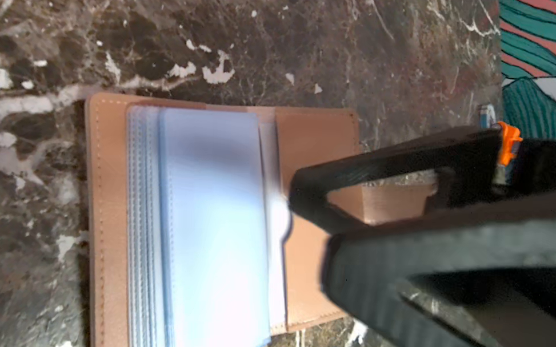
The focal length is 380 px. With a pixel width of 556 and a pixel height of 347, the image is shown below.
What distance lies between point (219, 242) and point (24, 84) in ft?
0.306

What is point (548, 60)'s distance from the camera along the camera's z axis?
67.2 centimetres

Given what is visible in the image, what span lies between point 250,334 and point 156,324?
0.173 feet

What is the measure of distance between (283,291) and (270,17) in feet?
0.442

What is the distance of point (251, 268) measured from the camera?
0.579ft

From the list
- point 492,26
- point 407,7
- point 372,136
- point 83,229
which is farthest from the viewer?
point 492,26

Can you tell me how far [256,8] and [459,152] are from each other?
0.369 ft

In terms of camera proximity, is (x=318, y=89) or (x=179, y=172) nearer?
(x=179, y=172)

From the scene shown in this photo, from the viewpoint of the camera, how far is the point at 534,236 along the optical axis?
0.290ft

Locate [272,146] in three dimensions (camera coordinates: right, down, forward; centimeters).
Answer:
(-0.4, -1.3, 19.7)

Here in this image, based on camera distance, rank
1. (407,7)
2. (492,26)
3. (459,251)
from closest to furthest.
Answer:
(459,251), (407,7), (492,26)

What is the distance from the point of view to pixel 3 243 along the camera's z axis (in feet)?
0.334

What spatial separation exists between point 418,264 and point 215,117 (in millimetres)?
96

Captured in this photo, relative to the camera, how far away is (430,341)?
96 mm

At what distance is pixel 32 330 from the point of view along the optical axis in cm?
10.9

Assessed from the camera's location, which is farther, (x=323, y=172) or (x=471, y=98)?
(x=471, y=98)

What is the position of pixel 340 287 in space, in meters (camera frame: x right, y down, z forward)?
(0.013, 0.024, 0.095)

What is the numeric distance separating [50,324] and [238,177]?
0.091m

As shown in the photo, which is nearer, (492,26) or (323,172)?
(323,172)

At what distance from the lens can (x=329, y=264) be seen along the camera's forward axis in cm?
9.5

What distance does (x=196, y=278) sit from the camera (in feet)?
0.489

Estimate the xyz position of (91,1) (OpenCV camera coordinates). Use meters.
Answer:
(-0.067, -0.058, 0.126)

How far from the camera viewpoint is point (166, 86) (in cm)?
15.3
